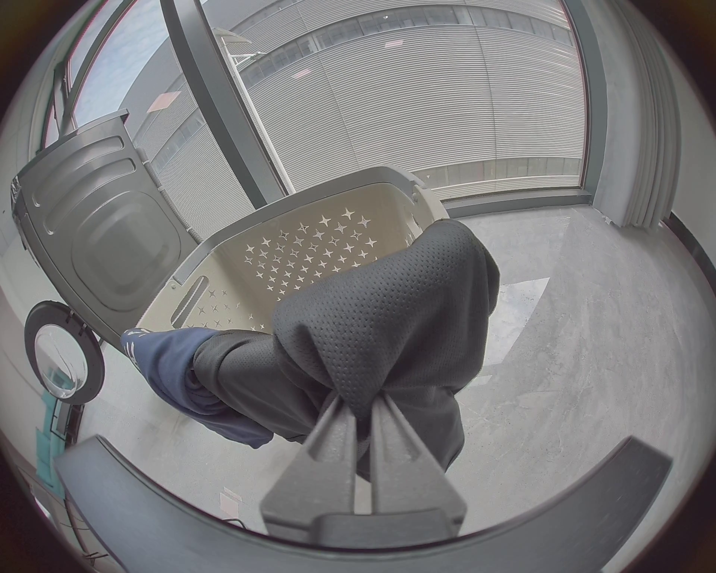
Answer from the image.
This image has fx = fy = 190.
What's the 3D distance point <374, 110> to point <294, 224>? -> 553mm
How far is point <425, 197> from me, looking through this camera? -> 126mm
please estimate depth for point <478, 162> -> 586mm
Judging by depth only, is point <294, 224> nearer to the viewer than point <273, 166>? -> Yes
I need to know: is point <374, 110> nearer the camera than point <420, 172> is? -> Yes
